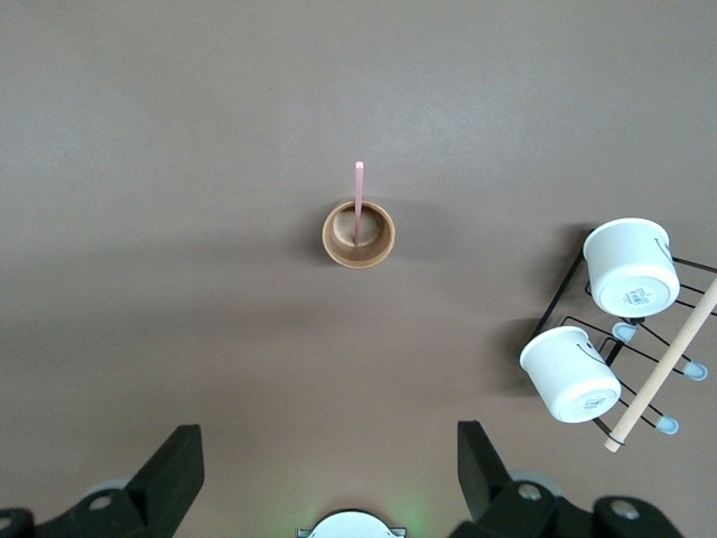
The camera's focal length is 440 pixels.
**Question:** nearer the camera? point (94, 451) or point (22, 74)
**Answer:** point (22, 74)

**Question:** Find the depth of point (101, 489). In mm, please. No need to be exact.
**Answer:** 108

**Question:** Can you estimate how far point (22, 74) is from point (101, 489)? In mm, please. No need to be exact.
**Answer:** 667

**Question:** How far away does point (445, 250) sit from the point where this was shot? In mm, please. No need to be exact.
**Answer:** 620

**Question:** Find the distance between point (8, 274) and the camera. In mm, please. No need to be exact.
**Answer:** 625

